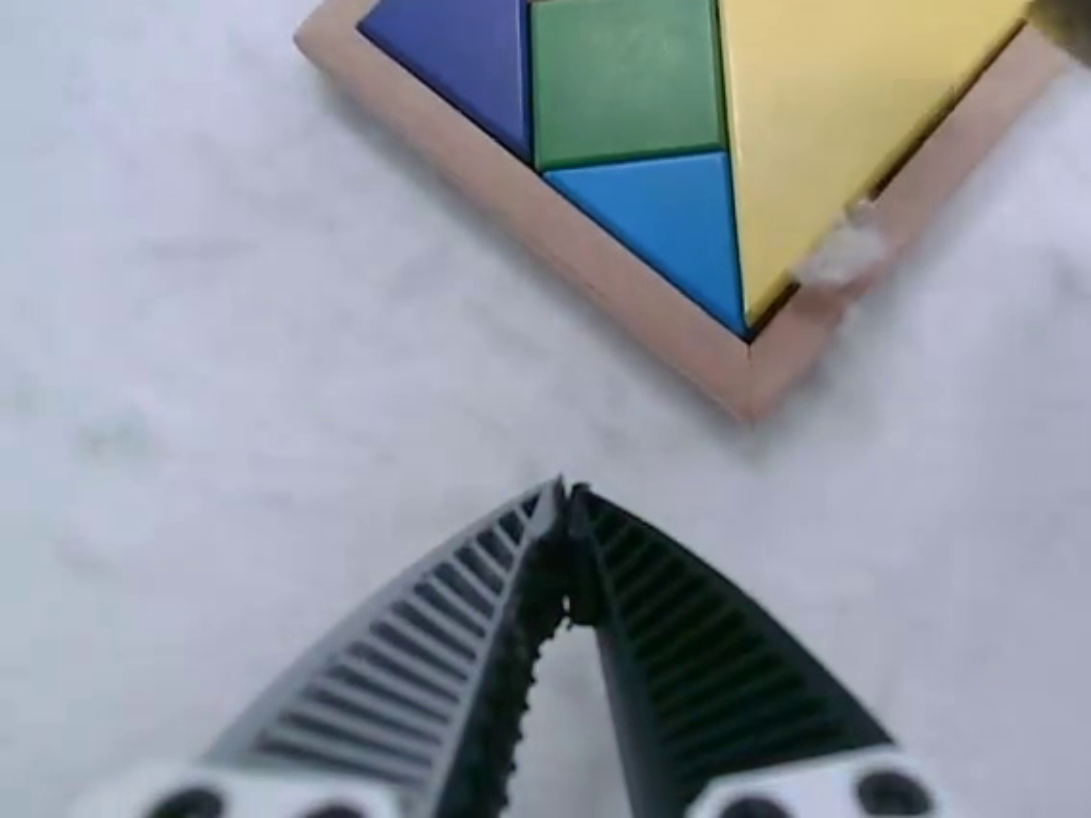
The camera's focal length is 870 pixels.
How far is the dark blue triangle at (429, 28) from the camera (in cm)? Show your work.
Real span ≈ 3.4 cm
Edges: (360, 31), (526, 26)
Span in pixels = √((526 - 360)² + (31 - 26)²) = 166 px
Depth = focal length × real span / span in pixels = 870 × 3.4 / 166 = 17.8 cm
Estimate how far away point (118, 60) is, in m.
0.202
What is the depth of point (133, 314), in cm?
18.5
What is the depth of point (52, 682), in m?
0.170
